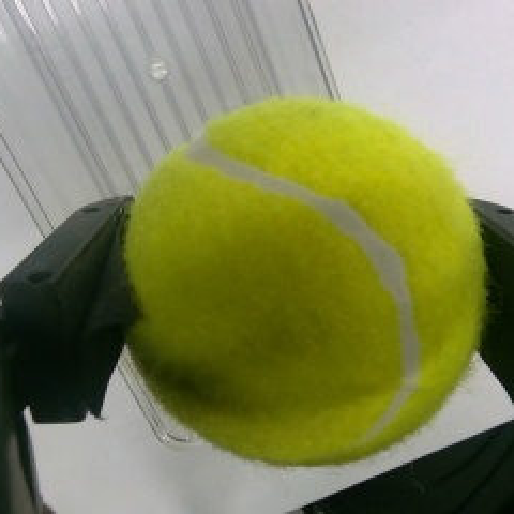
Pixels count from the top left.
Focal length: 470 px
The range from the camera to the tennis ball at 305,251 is 0.073 m.
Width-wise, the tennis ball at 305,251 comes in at 0.063 m.
